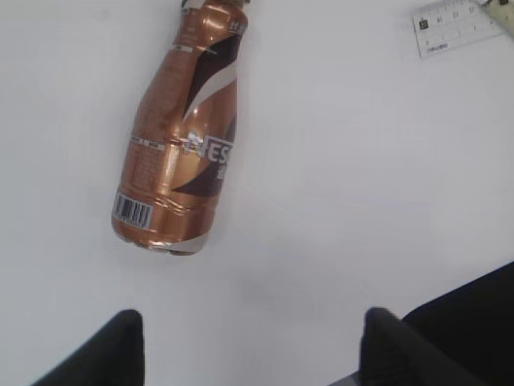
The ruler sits 26.0 cm from the gripper's fingertips.
